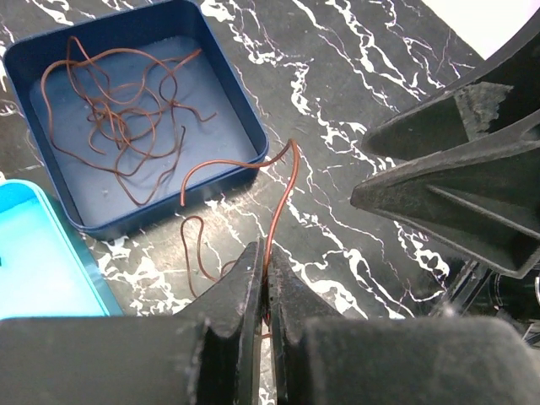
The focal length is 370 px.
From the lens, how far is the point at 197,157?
37.6 centimetres

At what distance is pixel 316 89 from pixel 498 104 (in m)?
0.264

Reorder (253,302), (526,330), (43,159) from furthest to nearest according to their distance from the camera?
(526,330) → (43,159) → (253,302)

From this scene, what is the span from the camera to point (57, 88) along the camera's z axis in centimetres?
36.5

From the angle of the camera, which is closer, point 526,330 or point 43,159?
point 43,159

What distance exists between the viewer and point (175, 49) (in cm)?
40.0

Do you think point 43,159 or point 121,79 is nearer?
point 43,159

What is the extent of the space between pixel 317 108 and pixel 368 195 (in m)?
0.269

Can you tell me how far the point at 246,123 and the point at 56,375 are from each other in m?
0.357

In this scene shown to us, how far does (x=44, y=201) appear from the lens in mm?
292

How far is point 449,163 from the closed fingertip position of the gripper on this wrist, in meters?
0.082

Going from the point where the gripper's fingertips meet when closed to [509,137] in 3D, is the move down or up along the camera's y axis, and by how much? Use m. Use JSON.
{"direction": "up", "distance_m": 0.043}

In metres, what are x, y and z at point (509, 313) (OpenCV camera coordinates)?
(0.258, 0.120, 0.387)

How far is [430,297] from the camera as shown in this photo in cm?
39.0

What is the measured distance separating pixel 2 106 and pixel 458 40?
0.545 meters

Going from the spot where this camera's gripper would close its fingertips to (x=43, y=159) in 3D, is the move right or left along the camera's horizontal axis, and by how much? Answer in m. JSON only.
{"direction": "left", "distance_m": 0.180}

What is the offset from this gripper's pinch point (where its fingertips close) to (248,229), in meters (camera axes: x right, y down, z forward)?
(-0.019, 0.008, 0.221)

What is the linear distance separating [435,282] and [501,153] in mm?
300

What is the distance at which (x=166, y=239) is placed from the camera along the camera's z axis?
353mm

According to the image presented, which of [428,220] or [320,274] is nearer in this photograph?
[428,220]

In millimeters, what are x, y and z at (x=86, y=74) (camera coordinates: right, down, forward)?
(-189, -132, 374)

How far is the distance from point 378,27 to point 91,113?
0.359 metres

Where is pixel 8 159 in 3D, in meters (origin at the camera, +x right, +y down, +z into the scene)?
(-0.249, -0.041, 0.343)

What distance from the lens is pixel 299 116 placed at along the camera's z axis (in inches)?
16.26

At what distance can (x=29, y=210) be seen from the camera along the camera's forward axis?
333 mm

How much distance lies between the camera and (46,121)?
1.166 ft

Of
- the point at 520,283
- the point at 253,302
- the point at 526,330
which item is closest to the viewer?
the point at 253,302
